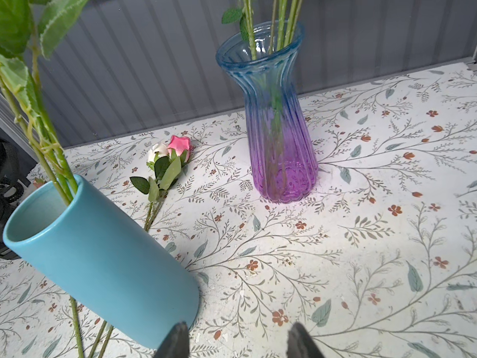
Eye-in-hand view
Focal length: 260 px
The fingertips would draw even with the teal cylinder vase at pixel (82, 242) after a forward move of 10.4 centimeters.
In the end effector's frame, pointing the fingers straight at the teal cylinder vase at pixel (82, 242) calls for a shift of 12.0 centimeters left and 3.7 centimeters down.
